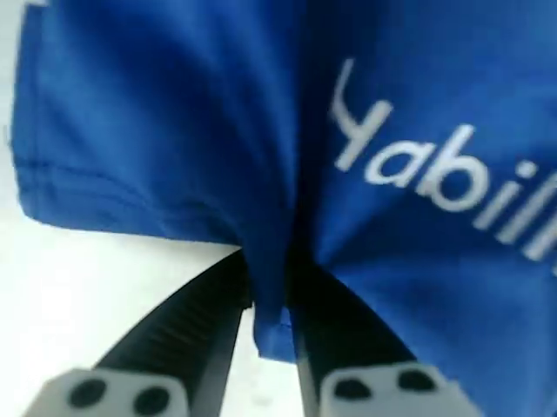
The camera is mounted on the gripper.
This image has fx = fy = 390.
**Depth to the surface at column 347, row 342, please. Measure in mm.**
90 millimeters

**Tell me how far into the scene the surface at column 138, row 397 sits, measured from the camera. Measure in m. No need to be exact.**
0.07 meters

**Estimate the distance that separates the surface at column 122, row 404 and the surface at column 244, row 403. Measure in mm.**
88 millimeters

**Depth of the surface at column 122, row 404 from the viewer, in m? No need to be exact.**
0.07 meters

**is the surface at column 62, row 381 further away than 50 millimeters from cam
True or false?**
True

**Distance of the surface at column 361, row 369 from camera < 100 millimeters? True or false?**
True

